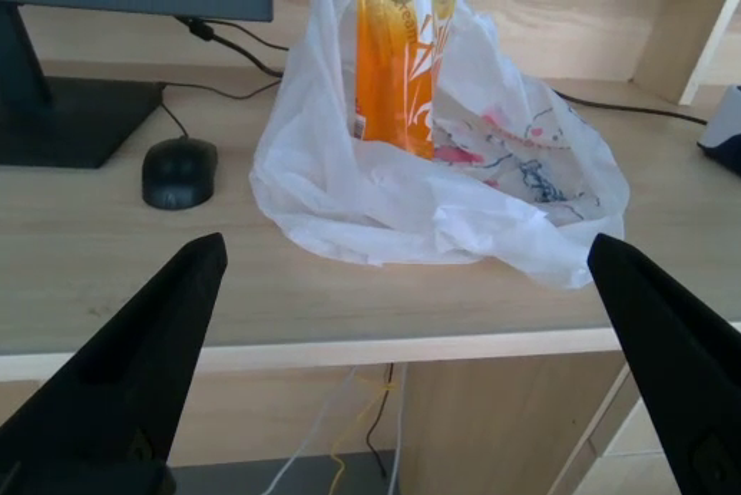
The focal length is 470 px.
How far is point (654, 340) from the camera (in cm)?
10.1
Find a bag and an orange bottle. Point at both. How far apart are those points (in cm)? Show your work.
Bag: pixel (449, 217), depth: about 24.1 cm
Orange bottle: pixel (403, 26), depth: about 30.9 cm
Difference in the image plane: about 13.5 cm
Depth difference = 30.9 - 24.1 = 6.8 cm
Straight-line distance = sqrt(difference in the image plane^2 + depth difference^2) = sqrt(13.5^2 + 6.8^2) = 15.1 cm
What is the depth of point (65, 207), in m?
0.34
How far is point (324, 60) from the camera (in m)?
0.34
